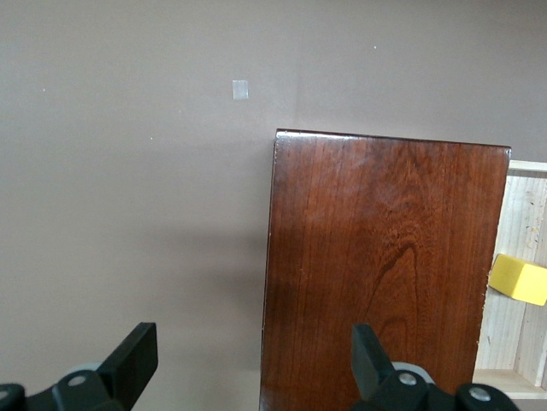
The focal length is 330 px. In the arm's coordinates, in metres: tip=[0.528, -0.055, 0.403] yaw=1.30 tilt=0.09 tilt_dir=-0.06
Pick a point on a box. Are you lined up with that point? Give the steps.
Box: at (376, 257)
Spot straight below the gripper: (265, 203)
Offset right in the image ≈ 0.125 m
Offset up in the image ≈ -0.030 m
Image right, in the arm's axes = (cos(yaw), sin(yaw)) = (cos(1.30), sin(1.30)) = (0.267, 0.964)
Image up, in the arm's axes = (-sin(yaw), cos(yaw)) = (-0.964, 0.267)
Move = offset right × image right + offset up × image up = 0.125 × (0.267, 0.964) + (-0.030) × (-0.964, 0.267) = (0.062, 0.112) m
Target = tip + move = (0.528, -0.055) + (0.062, 0.112) = (0.590, 0.057) m
Distance to move = √(0.062² + 0.112²) = 0.128 m
Lined up (within 0.02 m)? 0.128 ≥ 0.02, so no
